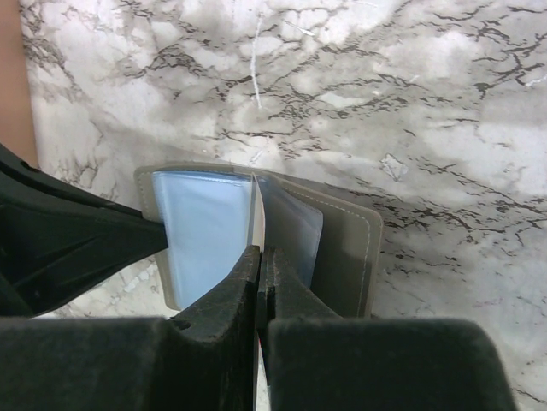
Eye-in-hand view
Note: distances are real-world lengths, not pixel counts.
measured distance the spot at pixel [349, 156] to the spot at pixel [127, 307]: 9.0 inches
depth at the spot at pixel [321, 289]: 7.0 inches
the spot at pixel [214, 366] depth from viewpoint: 2.0 inches
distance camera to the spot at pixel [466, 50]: 5.1 inches
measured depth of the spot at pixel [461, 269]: 5.8 inches
